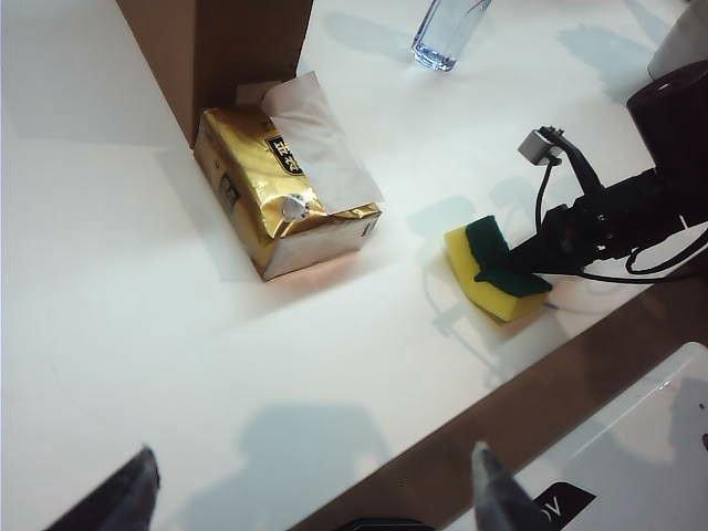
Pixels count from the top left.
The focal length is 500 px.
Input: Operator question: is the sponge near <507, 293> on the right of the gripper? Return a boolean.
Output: true
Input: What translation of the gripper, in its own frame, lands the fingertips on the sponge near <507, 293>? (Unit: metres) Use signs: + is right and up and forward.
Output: (0.134, -0.158, 0.316)
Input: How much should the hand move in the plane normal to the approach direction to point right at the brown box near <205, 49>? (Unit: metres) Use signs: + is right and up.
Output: (-0.108, 0.040)
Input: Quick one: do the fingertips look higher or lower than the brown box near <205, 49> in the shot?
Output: lower
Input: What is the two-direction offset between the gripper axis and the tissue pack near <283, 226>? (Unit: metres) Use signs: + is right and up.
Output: (-0.052, -0.072)
